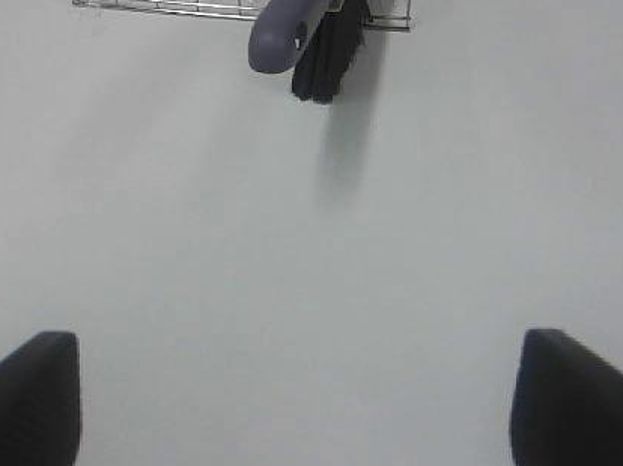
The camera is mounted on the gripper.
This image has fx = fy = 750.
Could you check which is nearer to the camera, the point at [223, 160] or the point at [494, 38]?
The point at [223, 160].
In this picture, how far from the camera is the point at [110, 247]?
46.8 cm.
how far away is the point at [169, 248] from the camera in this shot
46.8 cm.
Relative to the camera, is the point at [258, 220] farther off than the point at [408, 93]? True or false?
False.
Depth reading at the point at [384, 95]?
57.4 cm.
